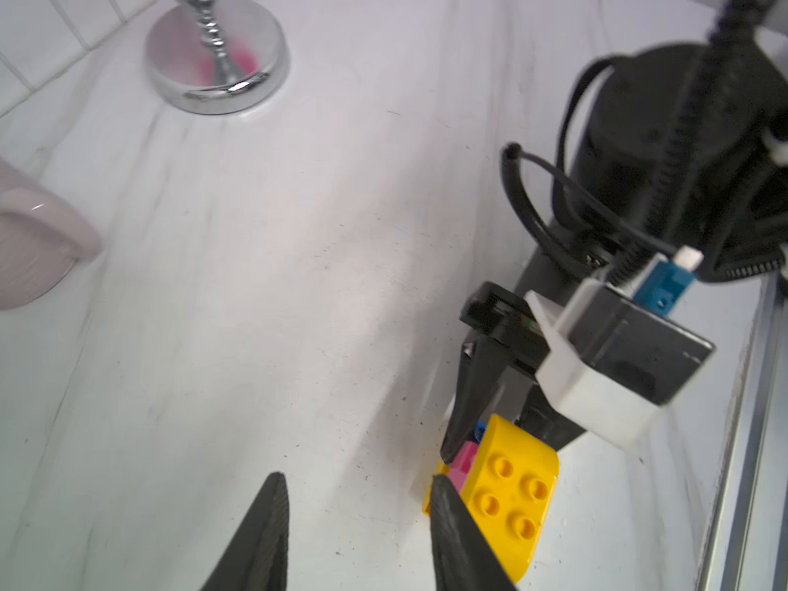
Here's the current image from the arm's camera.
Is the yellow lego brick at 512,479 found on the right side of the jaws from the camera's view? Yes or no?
Yes
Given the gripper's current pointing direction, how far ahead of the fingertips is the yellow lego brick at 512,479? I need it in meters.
0.040 meters
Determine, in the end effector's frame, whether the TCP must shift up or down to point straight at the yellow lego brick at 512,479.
Down
